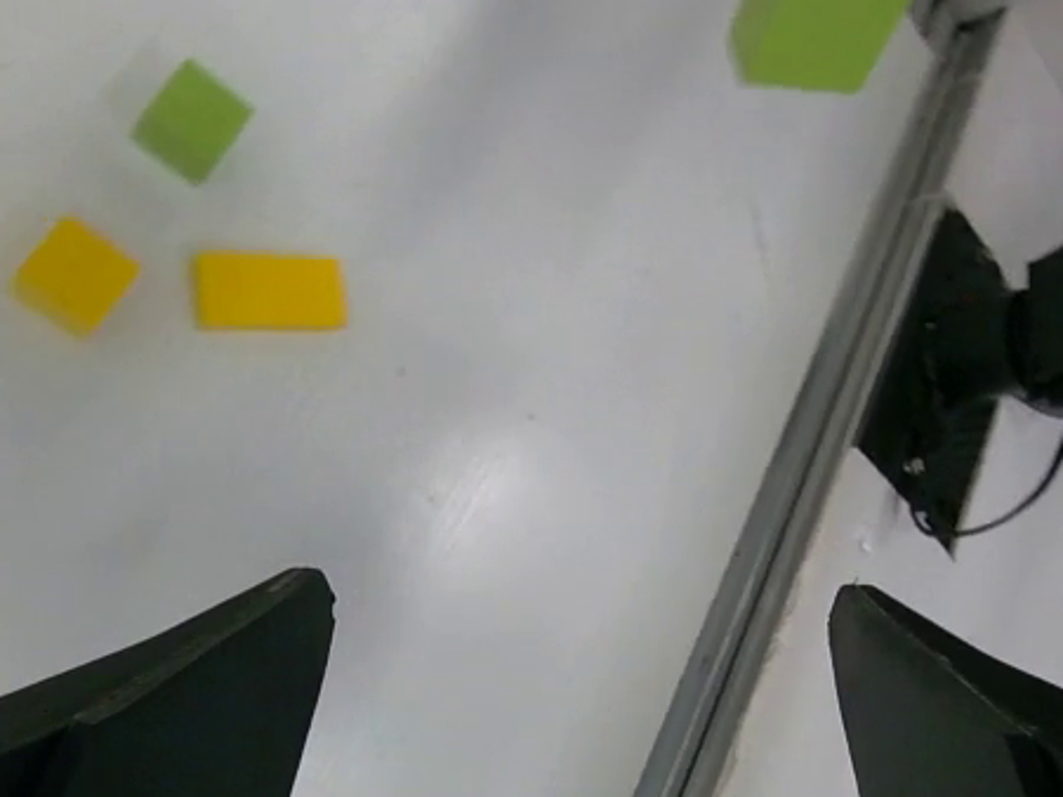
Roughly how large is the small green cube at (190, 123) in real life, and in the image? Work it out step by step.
Real span ≈ 3.3 cm
Endpoints: (161, 162), (220, 85)
Span in pixels = √((220 - 161)² + (162 - 85)²) = 97 px
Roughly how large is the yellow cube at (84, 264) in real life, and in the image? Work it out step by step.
Real span ≈ 2.9 cm
Endpoints: (45, 313), (106, 238)
Span in pixels = √((106 - 45)² + (313 - 238)²) = 97 px
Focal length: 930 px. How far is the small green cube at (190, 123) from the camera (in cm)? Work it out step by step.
Distance from the camera = focal length · real span / span in pixels = 930 · 3.3 / 97 = 31.6 cm
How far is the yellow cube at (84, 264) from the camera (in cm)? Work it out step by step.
Distance from the camera = focal length · real span / span in pixels = 930 · 2.9 / 97 = 27.8 cm
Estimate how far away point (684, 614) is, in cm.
45.3
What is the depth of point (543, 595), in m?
0.401
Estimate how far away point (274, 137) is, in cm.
33.6
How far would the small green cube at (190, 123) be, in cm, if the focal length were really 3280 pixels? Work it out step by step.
Distance from the camera = focal length · real span / span in pixels = 3280 · 3.3 / 97 = 111.6 cm
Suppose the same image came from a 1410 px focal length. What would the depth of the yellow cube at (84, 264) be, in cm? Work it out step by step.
Distance from the camera = focal length · real span / span in pixels = 1410 · 2.9 / 97 = 42.2 cm
